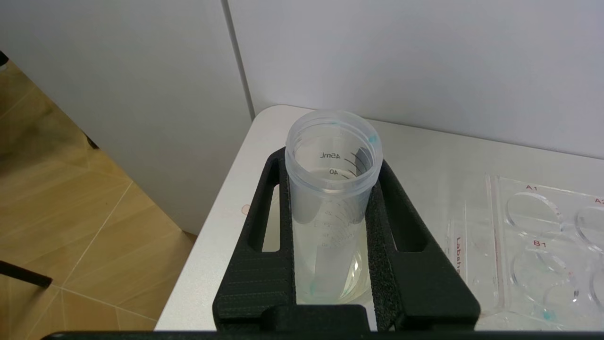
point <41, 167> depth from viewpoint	1348 mm
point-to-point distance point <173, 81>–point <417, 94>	291 mm
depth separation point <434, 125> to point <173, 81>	85 mm
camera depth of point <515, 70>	231 mm
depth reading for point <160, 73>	381 mm
